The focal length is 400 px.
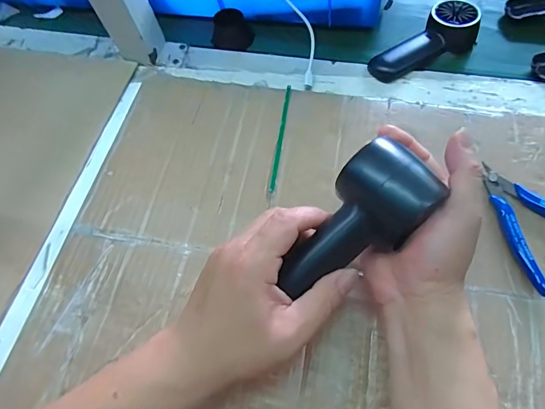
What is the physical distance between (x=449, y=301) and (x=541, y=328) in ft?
0.399

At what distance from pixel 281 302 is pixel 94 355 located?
177 millimetres

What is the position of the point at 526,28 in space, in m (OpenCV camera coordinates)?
(0.321, -0.222, 0.455)

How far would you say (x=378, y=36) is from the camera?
1.586 ft

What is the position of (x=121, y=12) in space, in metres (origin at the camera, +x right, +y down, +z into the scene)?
(-0.158, -0.204, 0.417)

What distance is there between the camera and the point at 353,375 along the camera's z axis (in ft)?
1.043

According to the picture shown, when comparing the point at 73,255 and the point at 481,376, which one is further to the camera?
the point at 73,255

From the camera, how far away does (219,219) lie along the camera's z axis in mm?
388

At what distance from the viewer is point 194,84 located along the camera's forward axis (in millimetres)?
459

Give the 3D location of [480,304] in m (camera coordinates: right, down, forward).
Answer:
(0.174, 0.082, 0.325)

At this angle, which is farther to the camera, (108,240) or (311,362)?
(108,240)

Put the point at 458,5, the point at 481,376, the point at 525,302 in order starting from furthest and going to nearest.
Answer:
the point at 458,5 > the point at 525,302 > the point at 481,376

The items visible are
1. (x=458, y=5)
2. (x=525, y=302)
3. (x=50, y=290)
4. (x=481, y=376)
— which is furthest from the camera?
(x=458, y=5)

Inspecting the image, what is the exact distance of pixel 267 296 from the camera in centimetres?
26.2

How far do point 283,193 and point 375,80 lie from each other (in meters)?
0.174

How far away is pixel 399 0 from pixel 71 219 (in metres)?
0.471

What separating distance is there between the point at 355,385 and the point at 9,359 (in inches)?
11.00

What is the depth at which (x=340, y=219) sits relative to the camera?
278 millimetres

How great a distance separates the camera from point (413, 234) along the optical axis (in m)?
0.266

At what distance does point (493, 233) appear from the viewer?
345mm

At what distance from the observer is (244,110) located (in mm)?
433

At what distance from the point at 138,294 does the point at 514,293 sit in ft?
1.048

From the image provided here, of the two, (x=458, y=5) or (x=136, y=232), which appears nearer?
(x=136, y=232)
